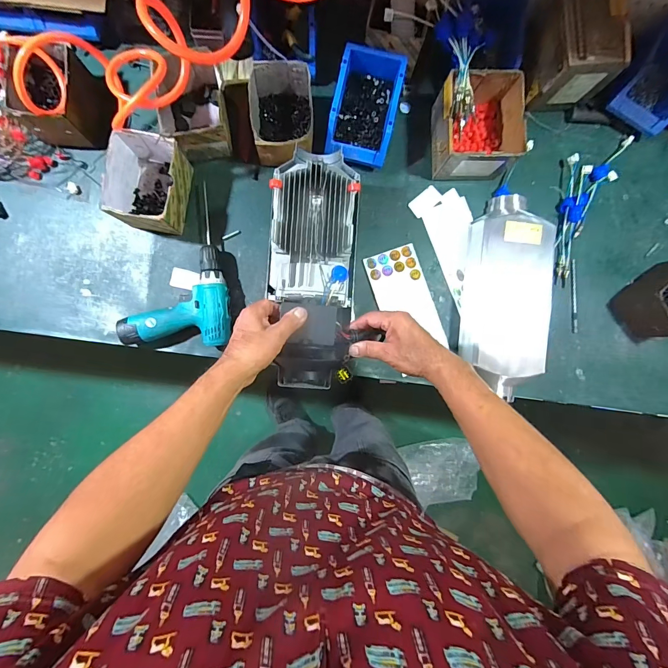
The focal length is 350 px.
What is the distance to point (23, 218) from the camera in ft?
2.197

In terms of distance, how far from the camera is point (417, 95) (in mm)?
701

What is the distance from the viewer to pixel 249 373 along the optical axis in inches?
17.60

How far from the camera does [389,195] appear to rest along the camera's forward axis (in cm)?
70.3

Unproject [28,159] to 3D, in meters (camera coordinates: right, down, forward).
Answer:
(-0.586, -0.335, 0.654)

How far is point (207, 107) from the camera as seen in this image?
675 mm

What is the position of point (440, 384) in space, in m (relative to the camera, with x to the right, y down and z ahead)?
(0.134, 0.064, 0.448)

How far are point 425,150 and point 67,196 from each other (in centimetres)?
71.0

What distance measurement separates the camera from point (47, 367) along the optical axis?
1352mm

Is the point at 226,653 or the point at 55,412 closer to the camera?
the point at 226,653

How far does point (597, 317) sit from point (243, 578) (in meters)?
0.782

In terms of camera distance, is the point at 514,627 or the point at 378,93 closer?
the point at 514,627

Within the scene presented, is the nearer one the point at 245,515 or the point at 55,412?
the point at 245,515

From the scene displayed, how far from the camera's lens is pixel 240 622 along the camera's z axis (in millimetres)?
203

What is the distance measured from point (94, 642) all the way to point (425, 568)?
0.202 meters

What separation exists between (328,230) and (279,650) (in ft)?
1.502

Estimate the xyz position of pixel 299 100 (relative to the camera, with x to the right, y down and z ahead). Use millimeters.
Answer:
(-69, -453, 675)

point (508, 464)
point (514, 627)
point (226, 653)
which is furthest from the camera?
point (508, 464)

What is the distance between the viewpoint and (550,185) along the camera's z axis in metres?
0.720

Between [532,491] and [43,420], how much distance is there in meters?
1.663

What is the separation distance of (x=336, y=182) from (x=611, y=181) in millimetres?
587

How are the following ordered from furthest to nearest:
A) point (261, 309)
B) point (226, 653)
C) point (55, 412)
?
1. point (55, 412)
2. point (261, 309)
3. point (226, 653)

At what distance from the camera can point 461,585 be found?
241mm
